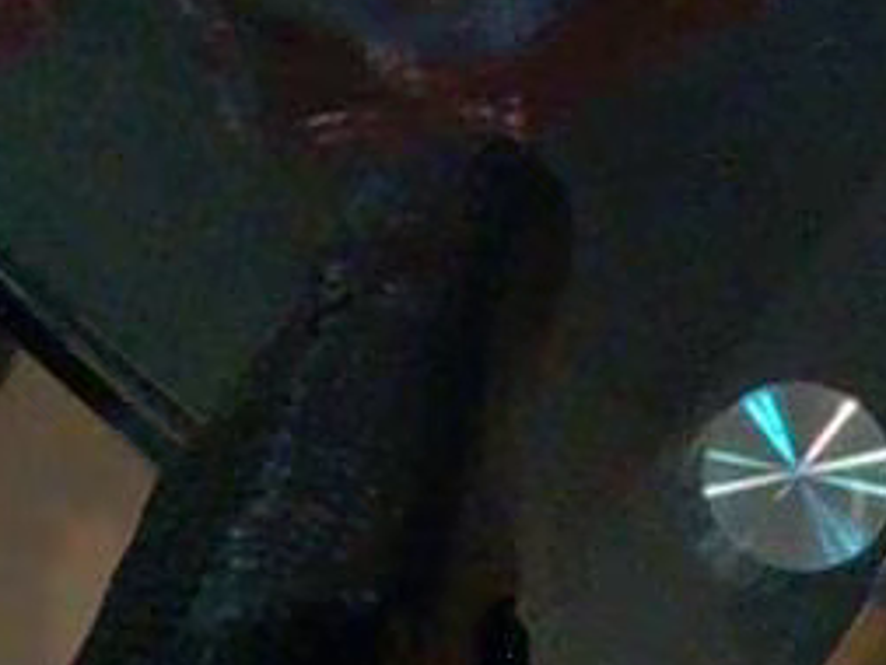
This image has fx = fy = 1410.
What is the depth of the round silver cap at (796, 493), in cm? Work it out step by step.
Actual size ≈ 2.9 cm
Endpoints: (771, 383), (814, 571)
Apparent size = √((814 - 771)² + (571 - 383)²) = 193 px
Distance = focal length · actual size / apparent size = 1410 · 2.9 / 193 = 21.2 cm
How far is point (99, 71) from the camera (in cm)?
26.1
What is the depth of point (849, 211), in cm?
23.7
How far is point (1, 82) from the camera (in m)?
0.262
